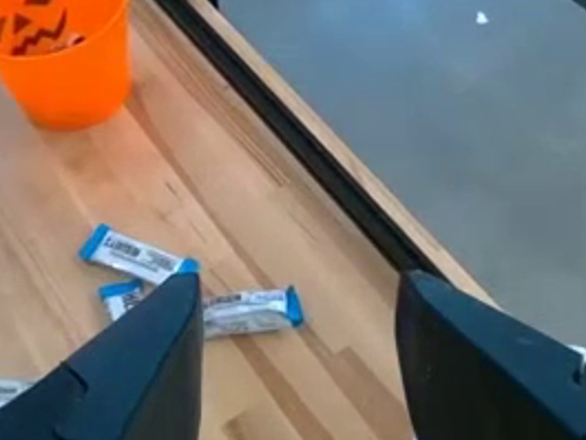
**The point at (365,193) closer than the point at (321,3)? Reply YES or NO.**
YES

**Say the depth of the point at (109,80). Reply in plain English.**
The range from the camera to the point at (109,80) is 0.62 m.

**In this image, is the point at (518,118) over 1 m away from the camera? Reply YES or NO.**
YES

